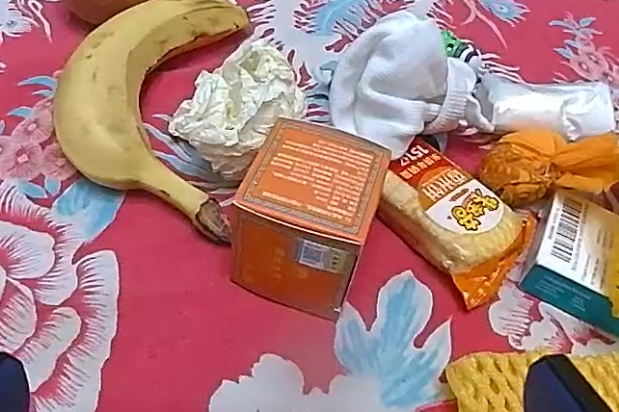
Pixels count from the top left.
### In a left-to-right scan of the image, is the teal-edged box seen at (572, 247) met after or before the midpoint?
after

### If the image were rotated by two quarter turns, would the teal-edged box seen at (572, 247) sit on the left or right?
left

